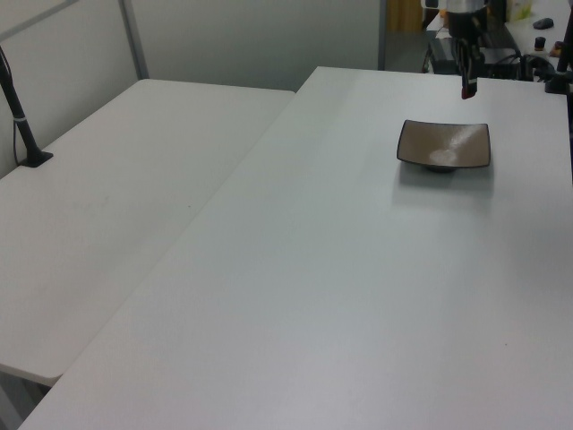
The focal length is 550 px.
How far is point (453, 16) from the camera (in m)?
1.094
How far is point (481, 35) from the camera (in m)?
1.092
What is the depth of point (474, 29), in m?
1.079
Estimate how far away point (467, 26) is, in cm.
107.7
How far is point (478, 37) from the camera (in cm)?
109.1
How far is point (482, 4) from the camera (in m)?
1.049
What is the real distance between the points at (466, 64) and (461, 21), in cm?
9.8
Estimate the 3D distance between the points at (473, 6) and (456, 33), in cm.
6.4
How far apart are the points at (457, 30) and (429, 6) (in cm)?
7.9
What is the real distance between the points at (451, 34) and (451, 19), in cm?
3.2
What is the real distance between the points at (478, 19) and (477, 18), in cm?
0.3
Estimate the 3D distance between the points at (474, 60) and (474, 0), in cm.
11.3
